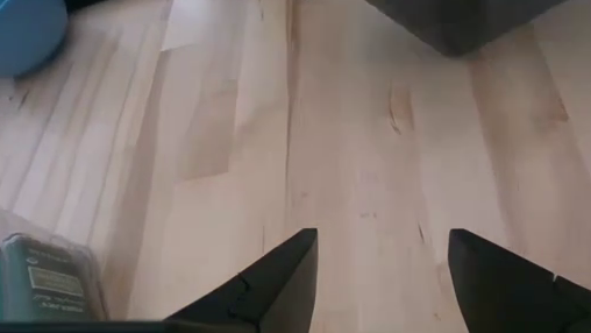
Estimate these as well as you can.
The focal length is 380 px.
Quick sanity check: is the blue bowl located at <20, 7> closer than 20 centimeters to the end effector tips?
no

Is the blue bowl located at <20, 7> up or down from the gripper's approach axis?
up

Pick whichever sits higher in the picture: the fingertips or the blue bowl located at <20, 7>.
the blue bowl located at <20, 7>

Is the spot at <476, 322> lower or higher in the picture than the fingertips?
lower

